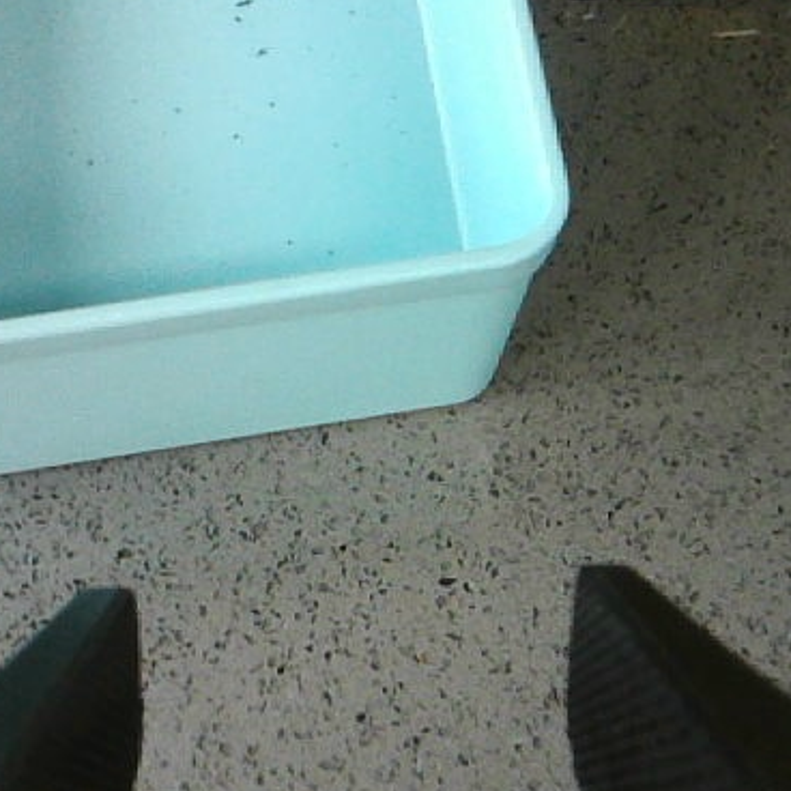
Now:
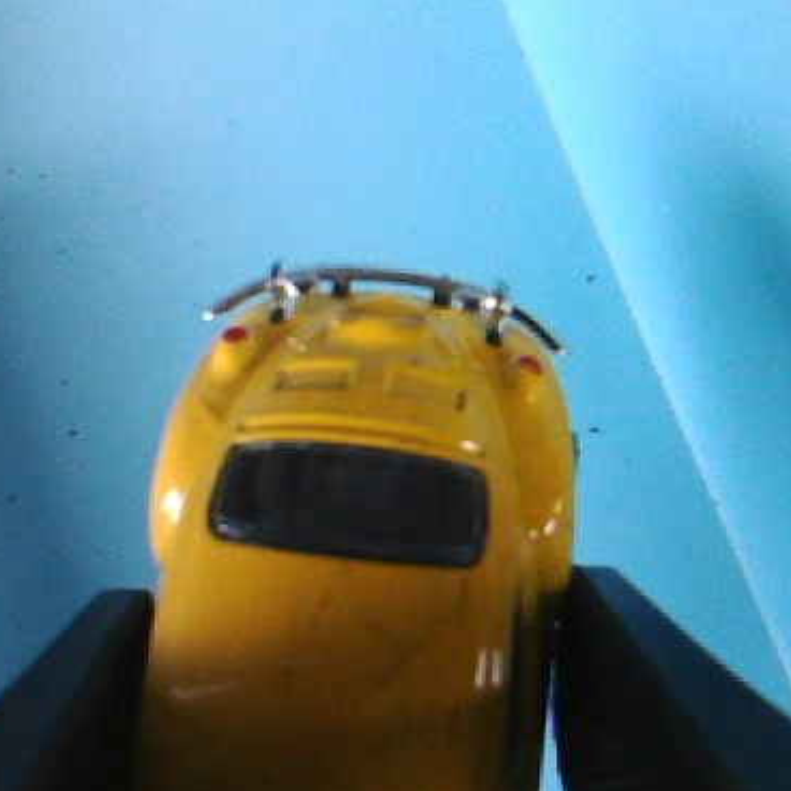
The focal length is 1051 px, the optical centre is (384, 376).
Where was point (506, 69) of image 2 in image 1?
out of view
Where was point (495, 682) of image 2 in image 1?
out of view
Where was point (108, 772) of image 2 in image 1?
on the gripper
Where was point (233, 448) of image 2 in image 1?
out of view
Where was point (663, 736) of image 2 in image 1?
on the gripper
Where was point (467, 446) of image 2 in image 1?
out of view
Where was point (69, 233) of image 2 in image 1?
out of view
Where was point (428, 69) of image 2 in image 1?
out of view
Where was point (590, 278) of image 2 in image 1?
out of view
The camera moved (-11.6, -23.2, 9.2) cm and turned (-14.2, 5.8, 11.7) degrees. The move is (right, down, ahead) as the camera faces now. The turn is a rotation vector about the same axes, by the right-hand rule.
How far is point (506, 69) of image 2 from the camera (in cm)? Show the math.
In image 1: out of view, so can't triangulate
Depth by eye ≈ 21.1 cm
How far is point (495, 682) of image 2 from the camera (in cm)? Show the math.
In image 1: out of view, so can't triangulate
Depth by eye ≈ 9.8 cm
